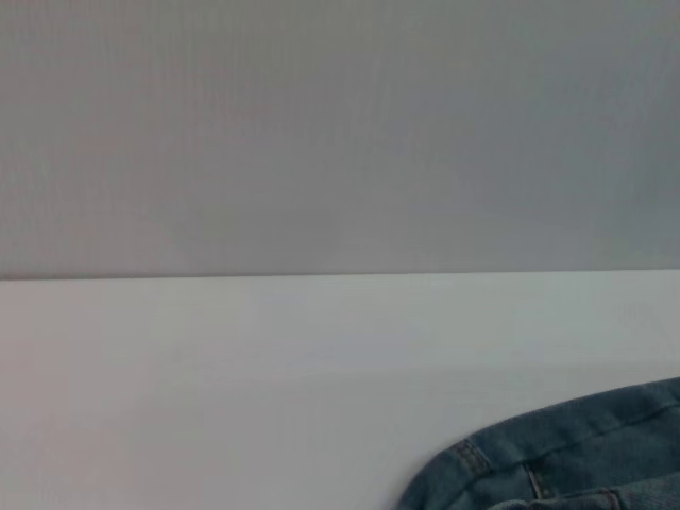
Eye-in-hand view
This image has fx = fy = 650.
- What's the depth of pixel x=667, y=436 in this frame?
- 37.0 cm
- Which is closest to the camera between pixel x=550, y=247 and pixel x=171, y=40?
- pixel x=171, y=40
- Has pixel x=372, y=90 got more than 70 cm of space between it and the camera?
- nope
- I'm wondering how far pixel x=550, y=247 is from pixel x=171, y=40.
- 29.4 cm
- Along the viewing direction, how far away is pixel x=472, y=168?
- 40.8 cm
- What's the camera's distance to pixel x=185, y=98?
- 35.0 cm
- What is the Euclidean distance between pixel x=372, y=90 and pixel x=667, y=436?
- 25.7 cm
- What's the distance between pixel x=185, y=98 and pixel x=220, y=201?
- 7.2 cm
